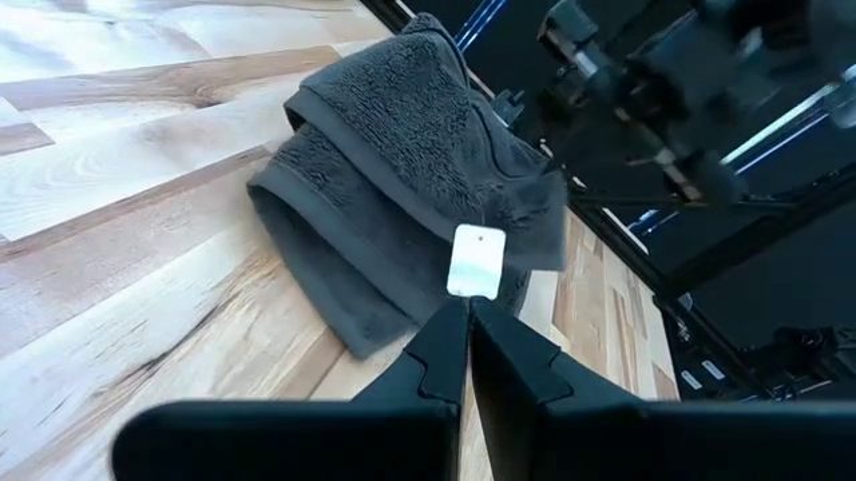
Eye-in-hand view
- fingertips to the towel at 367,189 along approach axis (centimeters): 20
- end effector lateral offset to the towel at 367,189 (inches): 2 left
